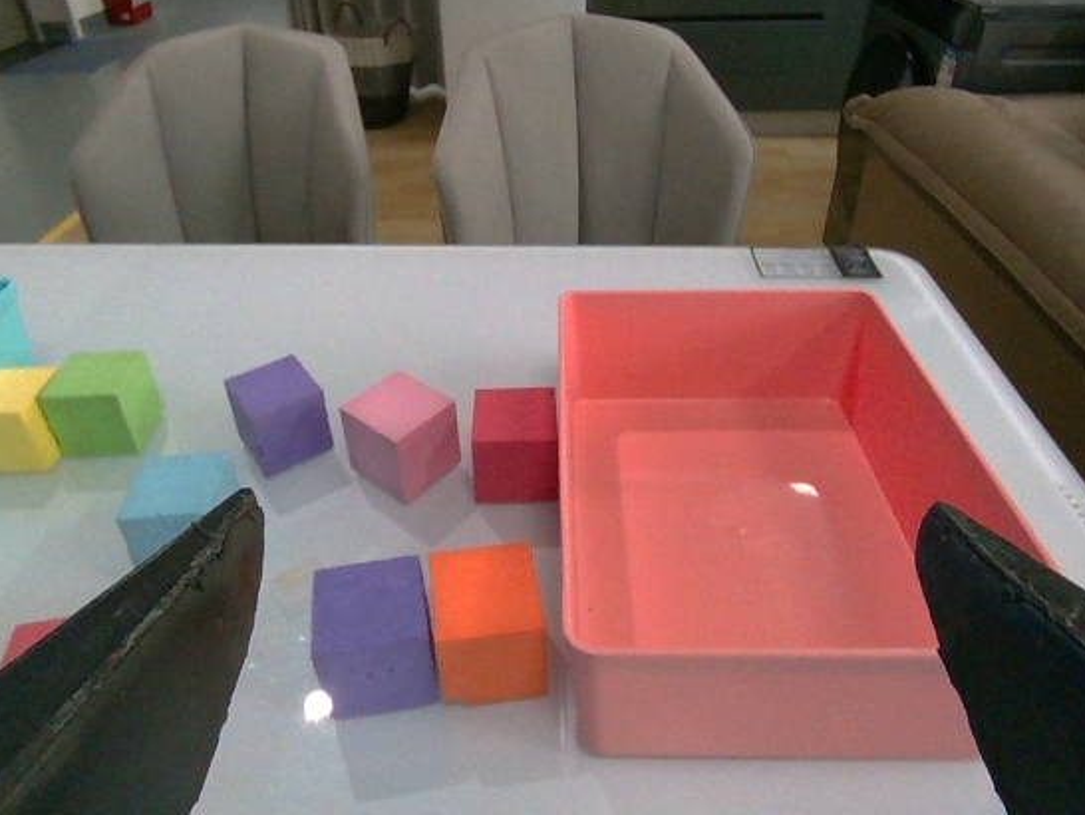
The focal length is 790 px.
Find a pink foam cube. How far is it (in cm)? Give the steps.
Position in the image: (398, 426)
Endpoints: (370, 389), (438, 480)
Size in the image = √((438 - 370)² + (480 - 389)²) = 114 px
Real size ≈ 8.4 cm
Depth = focal length · real size / size in the image = 790 · 8.4 / 114 = 58.2 cm
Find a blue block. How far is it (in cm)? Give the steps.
Position in the image: (177, 488)
Endpoints: (122, 528), (220, 453)
Size in the image = √((220 - 122)² + (528 - 453)²) = 123 px
Real size ≈ 7.4 cm
Depth = focal length · real size / size in the image = 790 · 7.4 / 123 = 47.5 cm
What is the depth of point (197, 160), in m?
1.233
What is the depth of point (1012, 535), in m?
0.417
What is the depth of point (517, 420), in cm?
56.0
